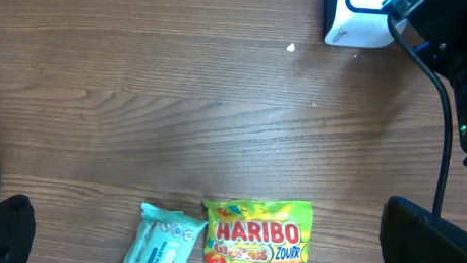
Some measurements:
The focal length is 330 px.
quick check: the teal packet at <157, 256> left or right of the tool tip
left
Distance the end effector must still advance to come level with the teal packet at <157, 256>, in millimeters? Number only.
196
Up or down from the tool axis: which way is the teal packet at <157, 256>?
down
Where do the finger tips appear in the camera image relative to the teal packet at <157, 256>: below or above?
above
